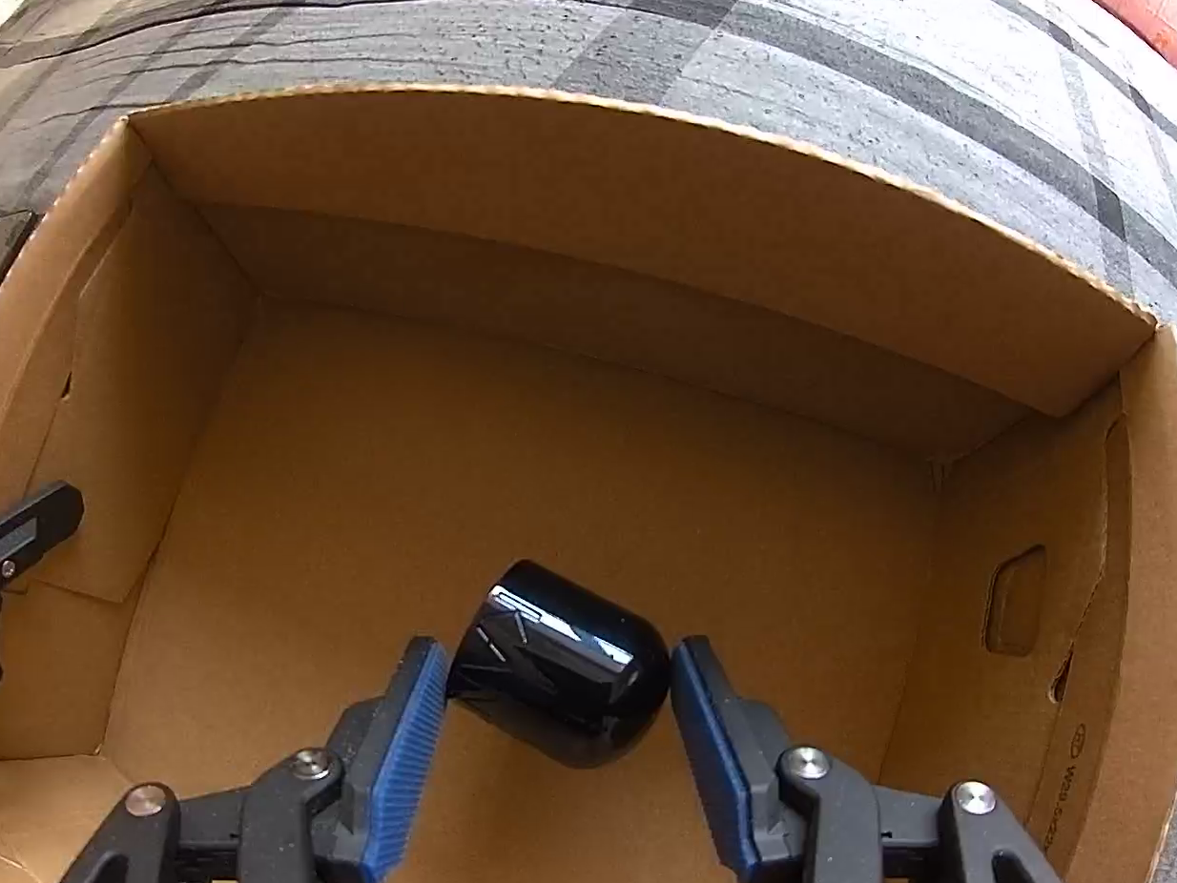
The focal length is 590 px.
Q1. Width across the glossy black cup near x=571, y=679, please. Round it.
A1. 4 centimetres

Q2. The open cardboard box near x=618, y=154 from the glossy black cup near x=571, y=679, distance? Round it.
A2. 11 centimetres

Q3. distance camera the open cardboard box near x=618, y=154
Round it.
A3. 10 centimetres

